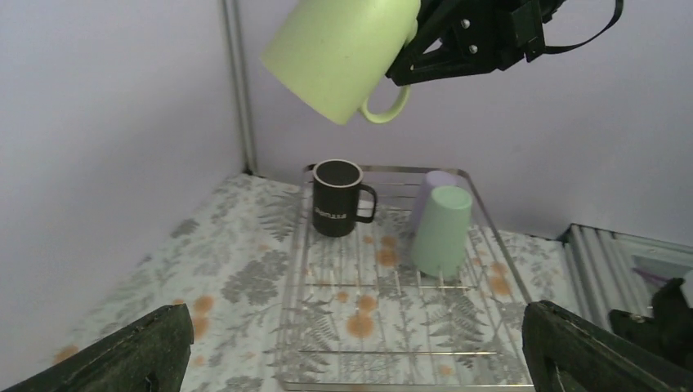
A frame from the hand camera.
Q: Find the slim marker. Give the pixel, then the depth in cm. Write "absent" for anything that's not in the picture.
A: absent
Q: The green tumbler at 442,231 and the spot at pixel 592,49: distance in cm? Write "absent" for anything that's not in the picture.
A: About 37.5 cm apart.
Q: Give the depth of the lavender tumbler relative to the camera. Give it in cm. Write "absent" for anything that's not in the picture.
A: Its depth is about 57.8 cm.
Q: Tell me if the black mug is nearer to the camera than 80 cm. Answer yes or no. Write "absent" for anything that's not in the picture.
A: yes
